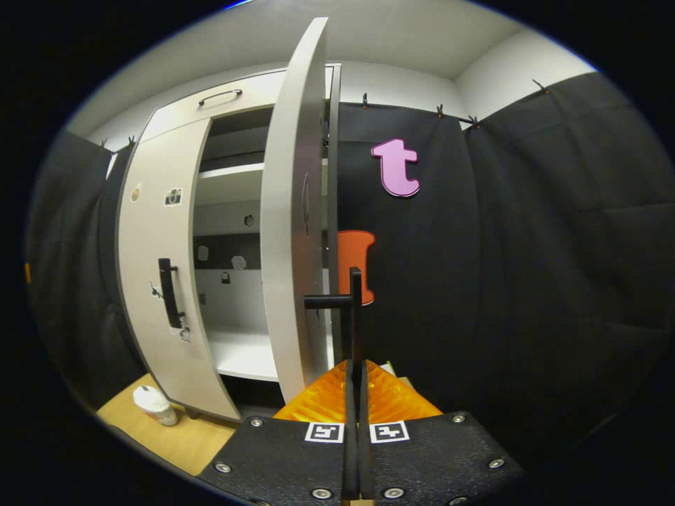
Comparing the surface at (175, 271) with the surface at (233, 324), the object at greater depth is the surface at (233, 324).
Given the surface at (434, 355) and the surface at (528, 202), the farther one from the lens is the surface at (434, 355).
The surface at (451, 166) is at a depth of 36.7 centimetres.
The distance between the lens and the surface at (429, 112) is 37.1 centimetres.
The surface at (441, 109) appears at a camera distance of 36.7 centimetres.
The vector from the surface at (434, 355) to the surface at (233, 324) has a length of 36.1 centimetres.
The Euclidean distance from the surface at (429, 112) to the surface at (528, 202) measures 30.0 centimetres.
